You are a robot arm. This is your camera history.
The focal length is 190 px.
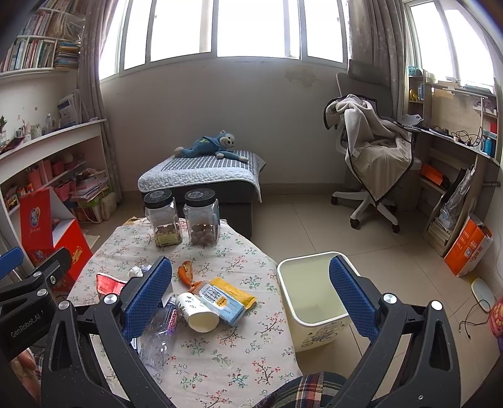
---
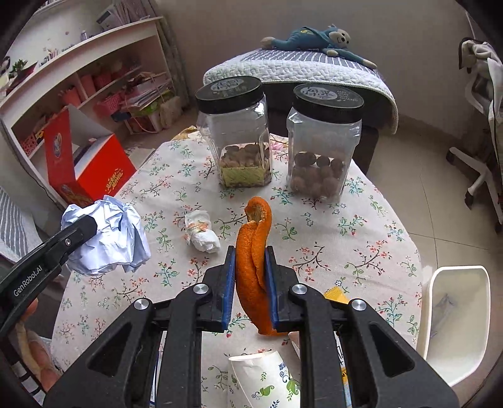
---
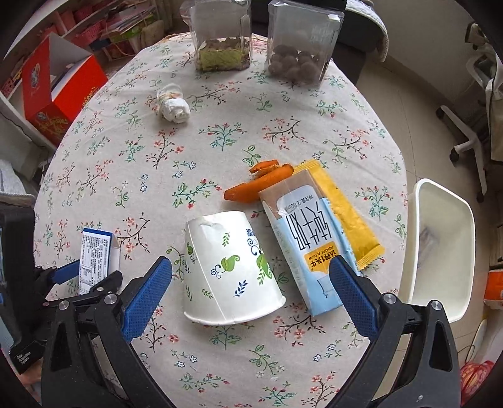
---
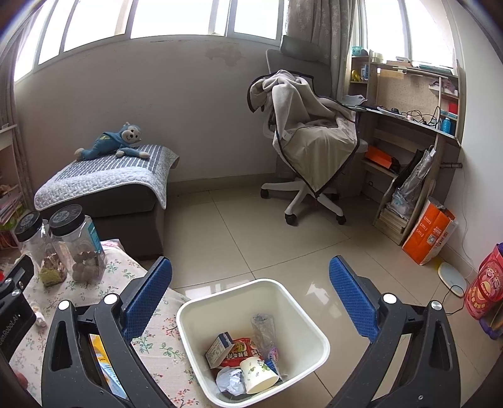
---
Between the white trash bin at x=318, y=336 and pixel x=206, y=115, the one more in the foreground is the white trash bin at x=318, y=336.
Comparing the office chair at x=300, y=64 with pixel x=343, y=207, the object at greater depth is pixel x=343, y=207.
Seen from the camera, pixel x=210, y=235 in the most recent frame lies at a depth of 90.3 cm.
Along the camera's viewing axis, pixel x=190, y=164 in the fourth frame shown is 117.9 cm out.
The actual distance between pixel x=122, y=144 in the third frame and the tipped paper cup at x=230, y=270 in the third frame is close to 22.9 cm.
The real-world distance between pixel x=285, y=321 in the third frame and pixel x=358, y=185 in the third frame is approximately 16.6 cm.
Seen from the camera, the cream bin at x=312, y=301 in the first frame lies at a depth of 58.5 cm.
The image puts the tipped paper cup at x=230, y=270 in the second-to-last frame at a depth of 12.5 cm.
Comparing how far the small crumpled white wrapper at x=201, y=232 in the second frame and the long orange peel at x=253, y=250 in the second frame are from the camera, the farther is the small crumpled white wrapper.
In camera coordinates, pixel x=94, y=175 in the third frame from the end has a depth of 50.1 cm.
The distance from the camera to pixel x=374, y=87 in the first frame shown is 103.4 cm.
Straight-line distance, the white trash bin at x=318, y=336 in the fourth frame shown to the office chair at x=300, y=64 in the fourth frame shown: 137.0 cm.
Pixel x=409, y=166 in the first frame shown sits 78.4 cm from the camera.
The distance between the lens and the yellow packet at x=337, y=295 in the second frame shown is 19.2 cm.
